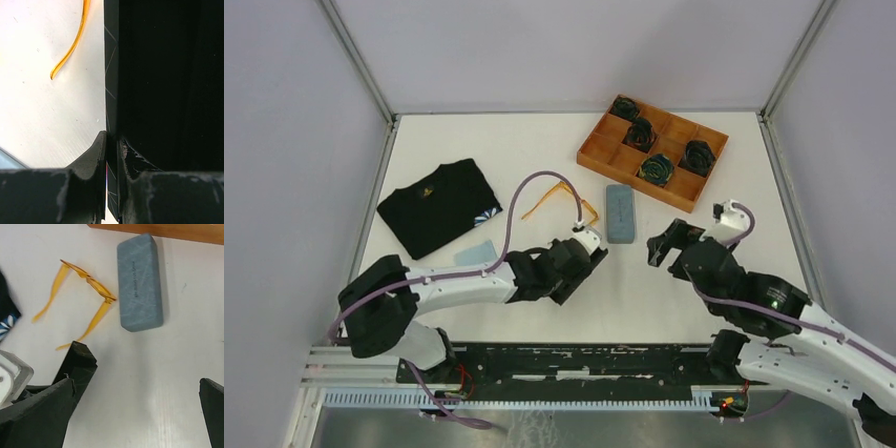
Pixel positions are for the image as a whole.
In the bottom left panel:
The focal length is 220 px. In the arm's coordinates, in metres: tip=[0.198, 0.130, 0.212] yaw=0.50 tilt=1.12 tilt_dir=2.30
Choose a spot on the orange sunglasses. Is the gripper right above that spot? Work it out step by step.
Orange sunglasses: pixel (89, 280)
Spot straight below the gripper: (195, 390)
Offset right in the image: about -0.175 m
Offset up in the image: about 0.201 m
Image right, in the arm's axes = (cos(yaw), sin(yaw)) = (cos(0.50), sin(0.50)) = (0.878, 0.479)
Image up, in the arm's axes = (-sin(yaw), cos(yaw)) = (-0.479, 0.878)
Move = offset right * image right + offset up * image up = -0.175 * (0.878, 0.479) + 0.201 * (-0.479, 0.878) = (-0.250, 0.093) m
Goal = tip + move = (0.198, 0.130) + (-0.250, 0.093) = (-0.052, 0.223) m
Distance to move = sqrt((-0.250)^2 + 0.093^2) = 0.267 m
Lined up (within 0.02 m)? 0.267 >= 0.02, so no
